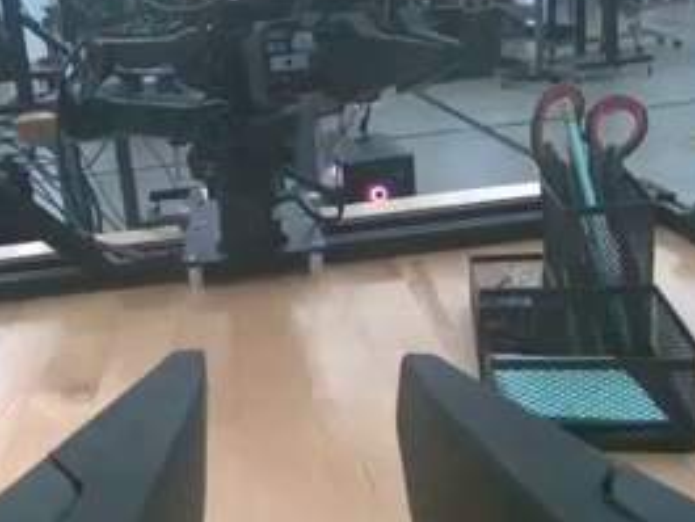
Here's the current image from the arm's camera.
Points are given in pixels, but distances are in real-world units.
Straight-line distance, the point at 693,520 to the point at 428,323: 54.8 cm.
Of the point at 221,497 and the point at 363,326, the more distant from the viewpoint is the point at 363,326.
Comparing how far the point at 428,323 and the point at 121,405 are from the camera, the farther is the point at 428,323.
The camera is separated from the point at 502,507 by 7.7 cm.
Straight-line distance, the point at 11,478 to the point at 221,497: 12.5 cm.
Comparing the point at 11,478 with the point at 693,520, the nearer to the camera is the point at 693,520.
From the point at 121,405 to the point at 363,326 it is 53.4 cm.
